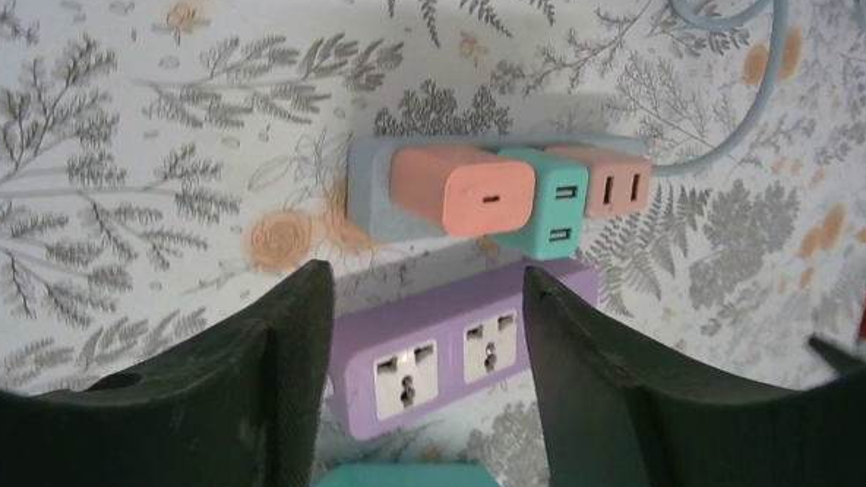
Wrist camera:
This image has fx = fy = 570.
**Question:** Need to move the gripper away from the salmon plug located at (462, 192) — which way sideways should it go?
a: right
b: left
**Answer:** b: left

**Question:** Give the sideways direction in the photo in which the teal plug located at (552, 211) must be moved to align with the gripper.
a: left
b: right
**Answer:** a: left

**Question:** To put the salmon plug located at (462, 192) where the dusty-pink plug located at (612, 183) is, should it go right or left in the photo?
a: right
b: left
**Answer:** a: right

